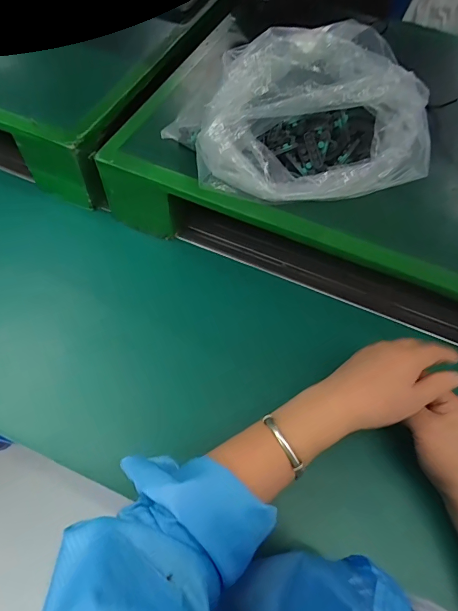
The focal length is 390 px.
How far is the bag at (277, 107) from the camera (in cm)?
39.1
